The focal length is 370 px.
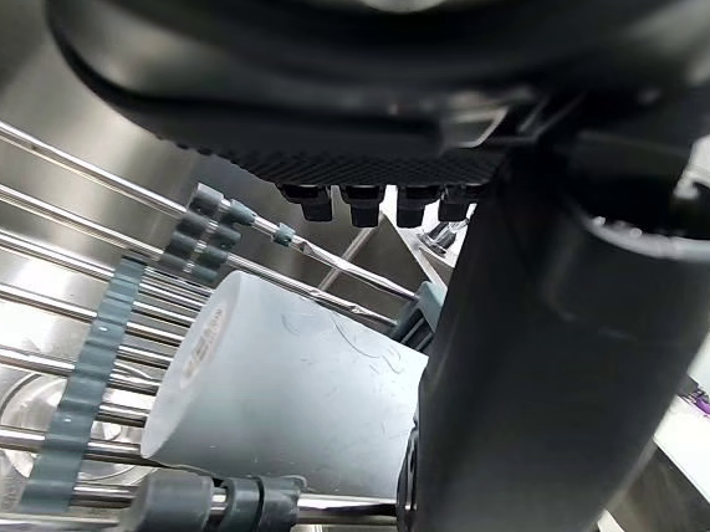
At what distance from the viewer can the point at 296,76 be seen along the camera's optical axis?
0.048 meters

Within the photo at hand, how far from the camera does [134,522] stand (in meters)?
0.075

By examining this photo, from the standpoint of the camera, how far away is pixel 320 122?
54mm

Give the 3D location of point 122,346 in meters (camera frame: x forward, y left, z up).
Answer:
(0.145, 0.088, -0.031)

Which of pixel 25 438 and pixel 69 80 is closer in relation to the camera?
pixel 25 438

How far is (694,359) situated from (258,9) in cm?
6.9

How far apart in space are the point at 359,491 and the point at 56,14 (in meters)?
0.140

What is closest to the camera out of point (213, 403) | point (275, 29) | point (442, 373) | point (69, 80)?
point (275, 29)

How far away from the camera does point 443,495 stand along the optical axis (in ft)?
0.220

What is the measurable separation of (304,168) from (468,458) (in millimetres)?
61

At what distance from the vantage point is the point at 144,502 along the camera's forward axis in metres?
0.076

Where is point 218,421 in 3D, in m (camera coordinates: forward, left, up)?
(0.116, 0.042, -0.048)

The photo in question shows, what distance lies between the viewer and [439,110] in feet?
0.163

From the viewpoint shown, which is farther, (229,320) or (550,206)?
(229,320)

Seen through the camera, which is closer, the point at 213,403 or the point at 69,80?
the point at 213,403

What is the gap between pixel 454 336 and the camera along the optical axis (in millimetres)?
62

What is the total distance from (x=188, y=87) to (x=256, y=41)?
0.012 meters

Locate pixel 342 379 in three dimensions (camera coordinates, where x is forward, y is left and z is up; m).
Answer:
(0.137, 0.005, -0.042)

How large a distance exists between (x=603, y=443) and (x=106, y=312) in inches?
6.28

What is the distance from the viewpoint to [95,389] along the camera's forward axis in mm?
118

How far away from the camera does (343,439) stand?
12.8cm

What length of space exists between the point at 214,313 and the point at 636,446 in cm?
13.1

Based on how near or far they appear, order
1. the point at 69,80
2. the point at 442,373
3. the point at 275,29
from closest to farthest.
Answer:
the point at 275,29, the point at 442,373, the point at 69,80
